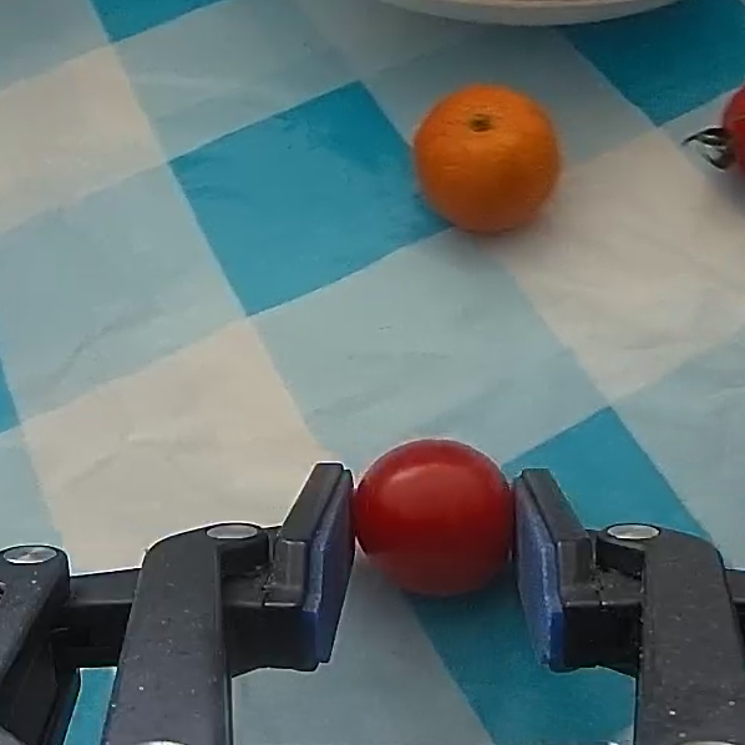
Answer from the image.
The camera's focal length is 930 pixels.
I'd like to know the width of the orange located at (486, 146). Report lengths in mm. The real-world width of the orange located at (486, 146) is close to 30 mm.
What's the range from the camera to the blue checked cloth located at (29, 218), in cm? The estimated depth of the blue checked cloth located at (29, 218) from the camera is 21.0 cm.
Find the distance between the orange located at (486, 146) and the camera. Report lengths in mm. The orange located at (486, 146) appears at a camera distance of 188 mm.
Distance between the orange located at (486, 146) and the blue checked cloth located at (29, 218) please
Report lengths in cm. The 3D distance between the orange located at (486, 146) and the blue checked cloth located at (29, 218) comes to 11.2 cm.
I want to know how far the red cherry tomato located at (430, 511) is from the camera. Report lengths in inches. The camera sees the red cherry tomato located at (430, 511) at a depth of 5.4 in.
